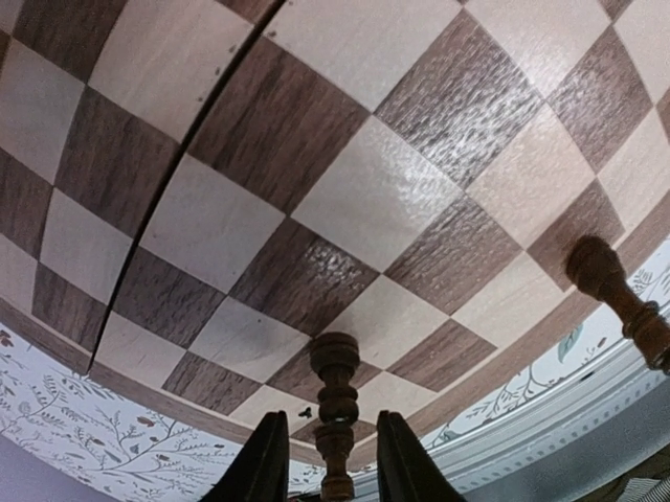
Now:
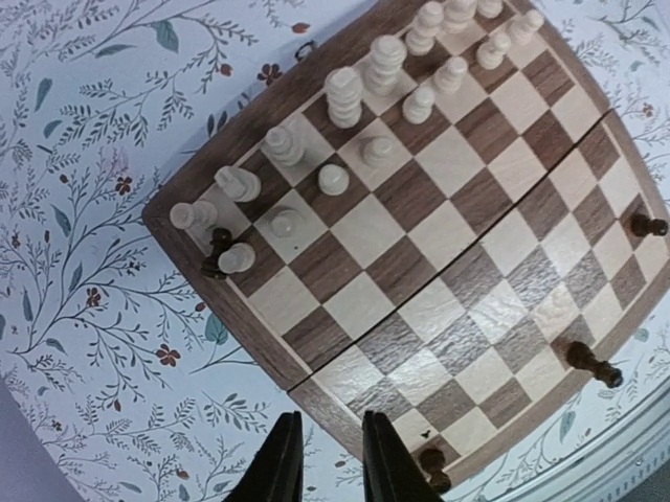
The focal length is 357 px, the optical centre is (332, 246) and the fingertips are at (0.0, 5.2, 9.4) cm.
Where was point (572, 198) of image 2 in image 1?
out of view
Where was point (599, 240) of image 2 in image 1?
[627, 5]
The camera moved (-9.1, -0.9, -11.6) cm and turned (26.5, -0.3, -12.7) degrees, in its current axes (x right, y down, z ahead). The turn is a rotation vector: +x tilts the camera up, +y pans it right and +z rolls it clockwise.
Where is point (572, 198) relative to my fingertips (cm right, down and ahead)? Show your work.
Same point in image 1: out of view, so can't triangulate
Estimated depth ≈ 18.6 cm
Right of the camera ≈ 14.9 cm
Down from the camera ≈ -3.0 cm
Offset = (right, down, depth) − fingertips = (14.9, -3.0, 18.6) − (0.0, 5.2, 9.4) = (14.9, -8.2, 9.2) cm
If I closed now, would that point be between the fingertips? no
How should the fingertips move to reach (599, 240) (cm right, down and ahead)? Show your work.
Same point in image 1: (627, 5)
Lens distortion: too large to triangulate
Estimated depth ≈ 18.8 cm
Right of the camera ≈ 17.4 cm
Down from the camera ≈ -0.4 cm
Offset = (right, down, depth) − fingertips = (17.4, -0.4, 18.8) − (0.0, 5.2, 9.4) = (17.4, -5.6, 9.4) cm
If I closed now, would that point be between the fingertips? no
